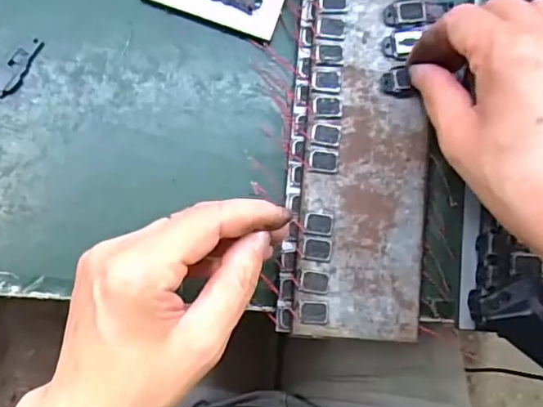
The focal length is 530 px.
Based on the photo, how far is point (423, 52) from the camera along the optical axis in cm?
29.6

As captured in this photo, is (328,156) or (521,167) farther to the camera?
(328,156)

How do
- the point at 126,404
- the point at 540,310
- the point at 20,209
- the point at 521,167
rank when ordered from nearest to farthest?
the point at 126,404 < the point at 521,167 < the point at 540,310 < the point at 20,209

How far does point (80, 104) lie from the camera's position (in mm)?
307

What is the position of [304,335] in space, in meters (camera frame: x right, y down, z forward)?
(0.018, 0.074, 0.296)

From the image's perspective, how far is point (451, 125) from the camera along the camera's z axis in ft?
0.876

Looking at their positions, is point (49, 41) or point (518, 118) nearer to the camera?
point (518, 118)

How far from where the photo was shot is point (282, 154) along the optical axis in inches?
12.38

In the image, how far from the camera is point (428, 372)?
441 millimetres

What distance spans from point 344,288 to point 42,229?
0.575ft

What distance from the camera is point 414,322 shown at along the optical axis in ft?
0.996

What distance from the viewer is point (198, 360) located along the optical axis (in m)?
0.221

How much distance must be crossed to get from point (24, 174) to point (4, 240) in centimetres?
3.9

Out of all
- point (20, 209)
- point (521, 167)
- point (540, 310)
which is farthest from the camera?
point (20, 209)

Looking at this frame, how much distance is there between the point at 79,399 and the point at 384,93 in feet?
0.756

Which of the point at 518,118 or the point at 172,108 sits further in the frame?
the point at 172,108

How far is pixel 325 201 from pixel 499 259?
10.0cm

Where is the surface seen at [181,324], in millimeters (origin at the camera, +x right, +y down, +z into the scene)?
(-38, 51, 220)

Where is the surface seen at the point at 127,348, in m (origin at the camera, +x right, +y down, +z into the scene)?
(-0.057, 0.058, 0.205)

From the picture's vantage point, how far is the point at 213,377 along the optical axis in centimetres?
42.5

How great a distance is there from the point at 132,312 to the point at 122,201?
11.5 cm

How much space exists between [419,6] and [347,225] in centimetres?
13.3

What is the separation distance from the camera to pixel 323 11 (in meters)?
0.317
